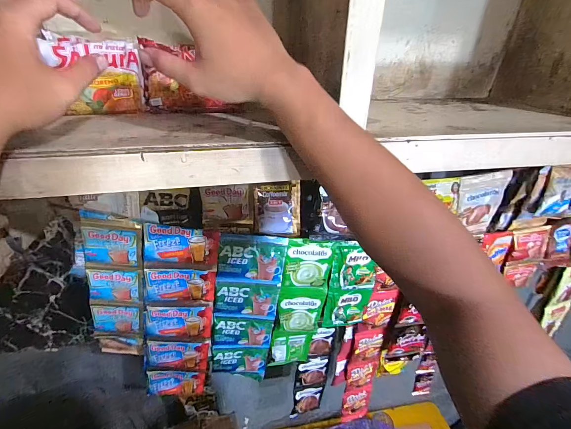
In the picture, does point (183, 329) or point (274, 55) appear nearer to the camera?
point (274, 55)

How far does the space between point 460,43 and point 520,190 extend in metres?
0.294

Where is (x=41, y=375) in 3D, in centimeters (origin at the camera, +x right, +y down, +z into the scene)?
(-65.4, 43.2, 79.2)

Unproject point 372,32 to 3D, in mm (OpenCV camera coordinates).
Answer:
(77, -160, 261)

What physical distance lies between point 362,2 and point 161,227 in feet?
1.296

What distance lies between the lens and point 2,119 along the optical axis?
222 millimetres

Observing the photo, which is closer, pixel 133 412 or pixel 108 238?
pixel 108 238

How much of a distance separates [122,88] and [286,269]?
14.67 inches

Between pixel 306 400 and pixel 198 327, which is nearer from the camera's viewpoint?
pixel 198 327

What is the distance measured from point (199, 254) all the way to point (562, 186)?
25.67 inches

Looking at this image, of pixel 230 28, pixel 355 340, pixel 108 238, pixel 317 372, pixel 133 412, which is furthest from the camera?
pixel 133 412

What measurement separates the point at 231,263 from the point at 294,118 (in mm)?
323

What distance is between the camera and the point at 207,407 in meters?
0.759

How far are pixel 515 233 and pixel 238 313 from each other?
591 millimetres

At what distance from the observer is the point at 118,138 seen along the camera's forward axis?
0.298 m

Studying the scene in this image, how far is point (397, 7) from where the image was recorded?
480 mm

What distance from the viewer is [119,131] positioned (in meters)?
0.318

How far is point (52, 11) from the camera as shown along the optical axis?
0.248m

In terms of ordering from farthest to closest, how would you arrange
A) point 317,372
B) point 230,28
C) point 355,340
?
point 317,372 > point 355,340 > point 230,28

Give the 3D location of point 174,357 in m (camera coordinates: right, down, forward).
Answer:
(-0.221, 0.285, 0.590)

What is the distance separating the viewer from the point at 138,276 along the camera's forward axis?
0.499 m

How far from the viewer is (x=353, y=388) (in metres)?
0.778

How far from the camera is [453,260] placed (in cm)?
23.5
